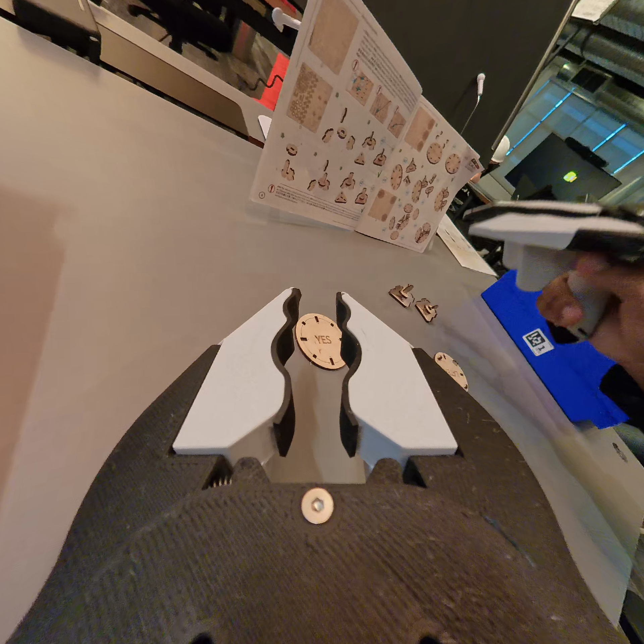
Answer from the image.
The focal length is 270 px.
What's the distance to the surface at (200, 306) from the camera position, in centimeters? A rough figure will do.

Roughly 18 centimeters from the viewpoint.

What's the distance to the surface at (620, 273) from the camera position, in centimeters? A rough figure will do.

Roughly 20 centimeters from the viewpoint.

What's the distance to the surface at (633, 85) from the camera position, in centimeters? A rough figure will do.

Roughly 429 centimeters from the viewpoint.

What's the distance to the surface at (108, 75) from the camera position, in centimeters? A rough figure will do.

Roughly 27 centimeters from the viewpoint.

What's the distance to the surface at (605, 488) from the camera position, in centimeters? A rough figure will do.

Roughly 37 centimeters from the viewpoint.

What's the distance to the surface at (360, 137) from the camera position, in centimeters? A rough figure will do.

Roughly 29 centimeters from the viewpoint.

